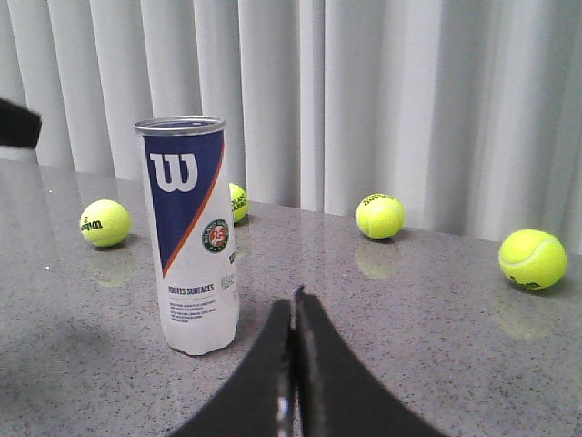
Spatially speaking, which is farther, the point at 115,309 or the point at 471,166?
the point at 471,166

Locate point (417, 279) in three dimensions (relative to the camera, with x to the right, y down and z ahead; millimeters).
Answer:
(156, 85, 540)

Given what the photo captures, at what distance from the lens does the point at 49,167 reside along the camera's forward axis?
3.780 ft

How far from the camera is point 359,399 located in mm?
70

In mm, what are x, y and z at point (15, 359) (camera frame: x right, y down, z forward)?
(-249, 138, 412)

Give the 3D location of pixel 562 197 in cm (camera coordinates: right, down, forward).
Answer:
(37.4, -1.5, 61.5)

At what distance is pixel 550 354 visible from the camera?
1.321ft

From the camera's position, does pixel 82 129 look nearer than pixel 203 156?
No

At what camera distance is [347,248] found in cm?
63.3

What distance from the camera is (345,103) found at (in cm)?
69.5

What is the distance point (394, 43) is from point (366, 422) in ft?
2.183

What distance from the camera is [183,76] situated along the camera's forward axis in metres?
0.837

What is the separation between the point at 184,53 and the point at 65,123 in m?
0.424

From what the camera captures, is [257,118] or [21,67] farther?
[21,67]

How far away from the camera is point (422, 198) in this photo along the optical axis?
0.679 metres

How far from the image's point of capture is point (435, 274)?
552 mm

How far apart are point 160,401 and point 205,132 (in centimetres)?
21.5

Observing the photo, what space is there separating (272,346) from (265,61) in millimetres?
702

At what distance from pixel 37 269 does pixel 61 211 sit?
9.92 inches

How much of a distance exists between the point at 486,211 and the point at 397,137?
16.9 centimetres

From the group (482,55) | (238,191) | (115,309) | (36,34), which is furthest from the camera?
(36,34)

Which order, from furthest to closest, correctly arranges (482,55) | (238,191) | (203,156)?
(238,191)
(482,55)
(203,156)

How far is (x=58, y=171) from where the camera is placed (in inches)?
43.69
